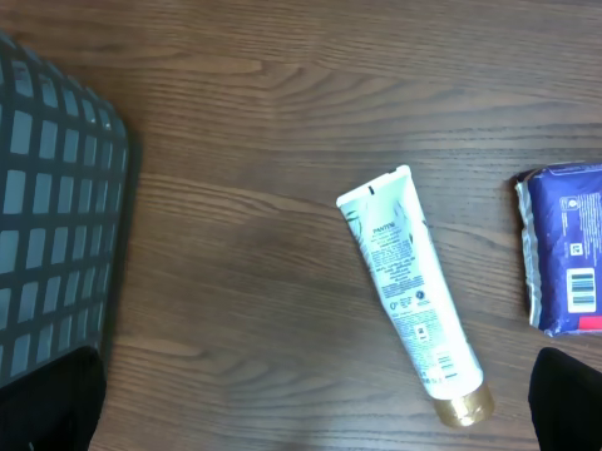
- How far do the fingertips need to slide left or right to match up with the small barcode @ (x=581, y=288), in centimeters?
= right by 20.1
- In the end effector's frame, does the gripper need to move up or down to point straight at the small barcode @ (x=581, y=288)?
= down
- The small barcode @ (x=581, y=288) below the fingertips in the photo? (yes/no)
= No.
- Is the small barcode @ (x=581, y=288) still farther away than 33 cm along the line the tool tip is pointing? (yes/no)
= No.
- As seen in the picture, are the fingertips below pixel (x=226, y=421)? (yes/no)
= No.
